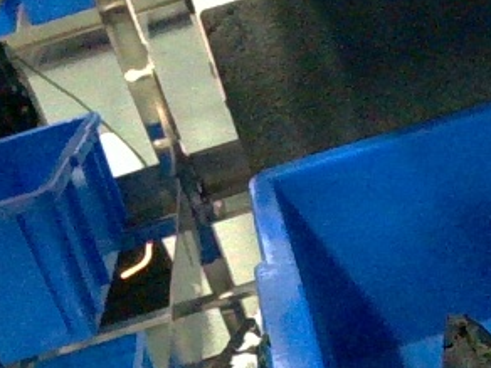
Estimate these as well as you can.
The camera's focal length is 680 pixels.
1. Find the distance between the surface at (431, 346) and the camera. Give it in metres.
Depth: 0.49 metres.
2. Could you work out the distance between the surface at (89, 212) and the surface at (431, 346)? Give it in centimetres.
The distance is about 44 centimetres.
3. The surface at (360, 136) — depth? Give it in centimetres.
About 46 centimetres.
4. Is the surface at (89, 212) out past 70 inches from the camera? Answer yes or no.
no
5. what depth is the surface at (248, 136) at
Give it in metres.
0.45 metres.
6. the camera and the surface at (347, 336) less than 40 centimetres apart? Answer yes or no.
no
